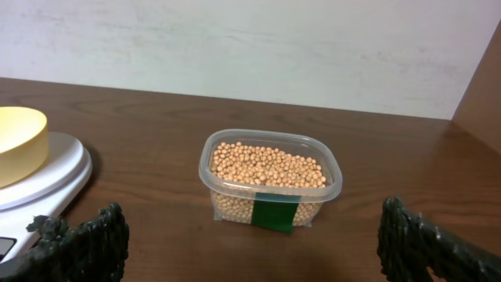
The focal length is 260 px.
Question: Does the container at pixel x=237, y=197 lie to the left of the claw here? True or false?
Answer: true

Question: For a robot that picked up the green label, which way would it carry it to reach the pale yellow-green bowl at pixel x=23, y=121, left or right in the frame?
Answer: left

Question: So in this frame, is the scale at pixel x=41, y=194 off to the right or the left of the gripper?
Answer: left

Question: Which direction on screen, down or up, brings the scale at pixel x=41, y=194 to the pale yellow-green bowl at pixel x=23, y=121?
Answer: up

